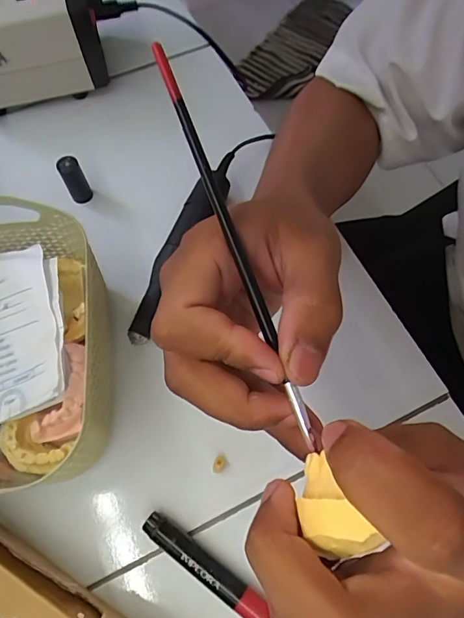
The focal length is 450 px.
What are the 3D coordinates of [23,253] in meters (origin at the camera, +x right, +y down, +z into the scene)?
(-0.137, -0.037, 0.295)

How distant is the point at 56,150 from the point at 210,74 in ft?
0.597

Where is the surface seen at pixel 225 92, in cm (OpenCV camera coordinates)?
(-0.7, -24.6, 50.9)

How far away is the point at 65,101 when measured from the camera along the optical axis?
0.435 meters

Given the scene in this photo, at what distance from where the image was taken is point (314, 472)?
0.148m

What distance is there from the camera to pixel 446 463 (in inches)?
7.04

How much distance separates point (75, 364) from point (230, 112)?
37.6cm

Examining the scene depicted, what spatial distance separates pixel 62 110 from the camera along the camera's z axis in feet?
1.449

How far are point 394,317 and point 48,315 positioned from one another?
0.249m

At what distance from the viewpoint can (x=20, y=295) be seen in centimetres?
28.2

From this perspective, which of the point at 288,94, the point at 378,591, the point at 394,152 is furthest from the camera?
the point at 288,94

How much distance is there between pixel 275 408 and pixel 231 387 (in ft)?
0.062

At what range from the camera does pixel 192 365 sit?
0.559 feet

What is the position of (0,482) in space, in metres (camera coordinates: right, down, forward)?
(-0.144, 0.108, 0.279)

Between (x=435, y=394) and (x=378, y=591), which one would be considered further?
(x=435, y=394)

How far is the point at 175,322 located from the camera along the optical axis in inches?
6.17

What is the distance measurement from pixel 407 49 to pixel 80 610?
0.409 meters

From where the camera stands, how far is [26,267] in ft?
0.944

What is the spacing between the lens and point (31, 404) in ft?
0.870

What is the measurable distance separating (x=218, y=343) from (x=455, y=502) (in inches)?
3.37

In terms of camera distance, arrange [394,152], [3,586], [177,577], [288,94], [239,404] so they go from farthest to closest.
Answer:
[288,94] > [394,152] > [177,577] > [3,586] > [239,404]

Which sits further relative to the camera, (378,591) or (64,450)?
(64,450)

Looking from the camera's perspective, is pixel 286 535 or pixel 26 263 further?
pixel 26 263
